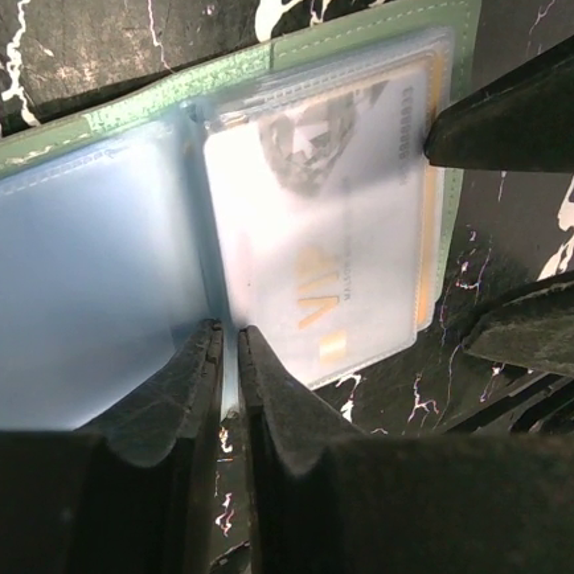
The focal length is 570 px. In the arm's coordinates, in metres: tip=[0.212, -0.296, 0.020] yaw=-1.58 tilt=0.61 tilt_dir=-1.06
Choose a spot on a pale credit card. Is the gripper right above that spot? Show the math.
Pale credit card: pixel (322, 180)
Spot straight below the gripper: (209, 315)
Error right in the image ≈ 0.023 m
Error up in the image ≈ 0.041 m
Image right, in the arm's axes = (cos(yaw), sin(yaw)) = (cos(-1.58), sin(-1.58)) = (-0.009, -1.000)
Image up, in the arm's axes = (-sin(yaw), cos(yaw)) = (1.000, -0.009)
Move = error right * image right + error up * image up = 0.023 * (-0.009, -1.000) + 0.041 * (1.000, -0.009) = (0.041, -0.023) m
Goal = tip + move = (0.212, -0.296) + (0.041, -0.023) = (0.253, -0.319) m
Distance to move = sqrt(0.041^2 + (-0.023)^2) = 0.047 m
Lined up (within 0.02 m)? 0.047 >= 0.02, so no
